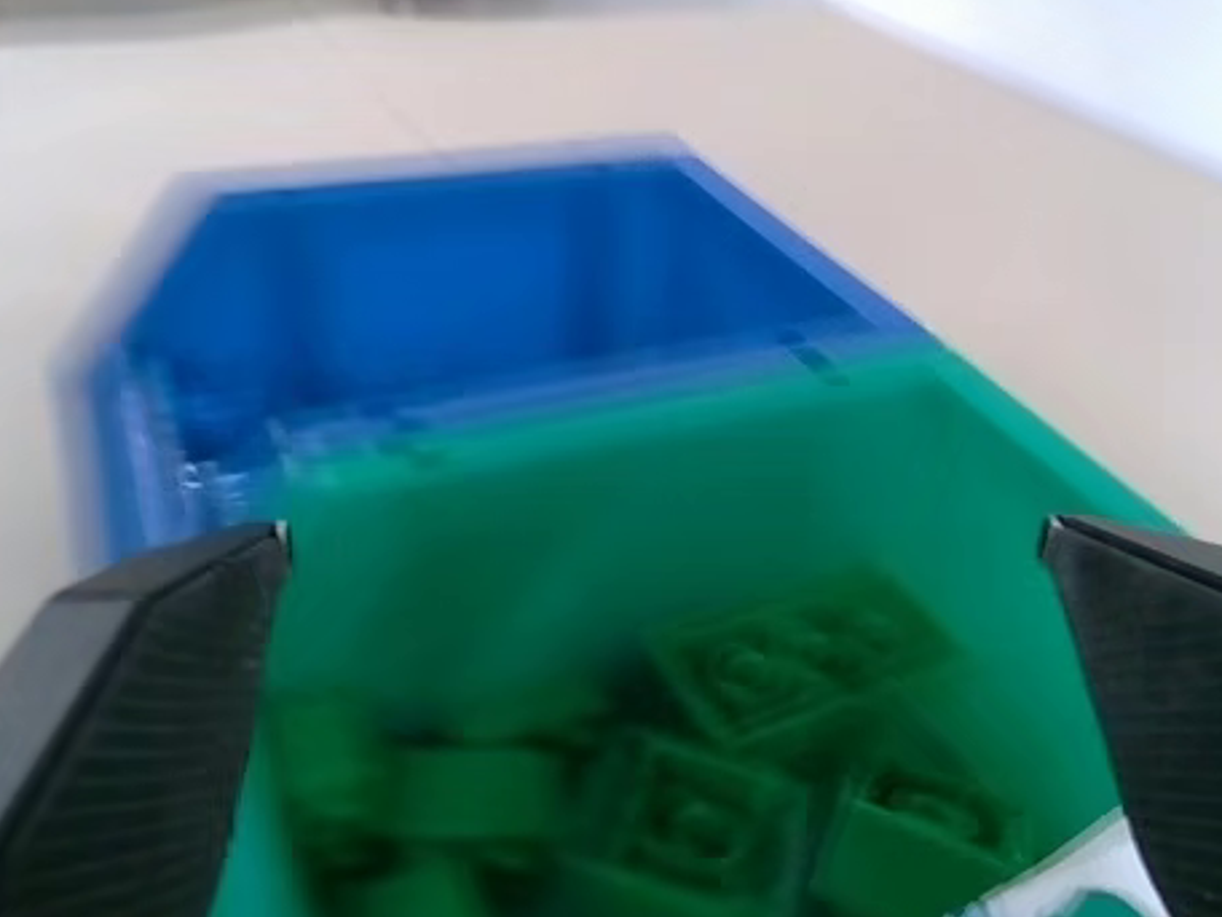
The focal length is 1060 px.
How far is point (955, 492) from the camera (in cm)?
22.9
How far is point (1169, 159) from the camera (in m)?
0.590
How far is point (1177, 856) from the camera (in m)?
0.079
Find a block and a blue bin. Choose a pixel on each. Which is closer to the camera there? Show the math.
Block: pixel (684, 859), depth ≈ 19.1 cm
Blue bin: pixel (333, 317), depth ≈ 28.8 cm
Comparison: 19.1 < 28.8
Answer: block
